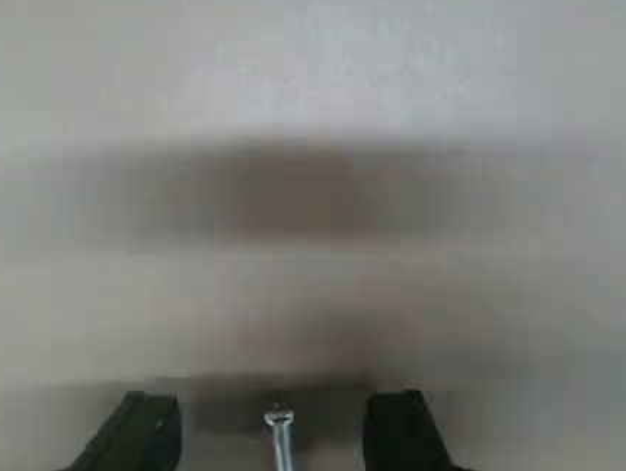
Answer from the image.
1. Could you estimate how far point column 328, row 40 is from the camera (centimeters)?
approx. 15.4 cm
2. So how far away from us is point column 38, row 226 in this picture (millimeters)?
approx. 164 mm
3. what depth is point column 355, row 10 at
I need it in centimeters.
approx. 15.3 cm
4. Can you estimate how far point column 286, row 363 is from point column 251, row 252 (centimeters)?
approx. 3.5 cm
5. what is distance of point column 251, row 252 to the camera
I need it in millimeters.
approx. 163 mm
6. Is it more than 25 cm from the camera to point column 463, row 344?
no
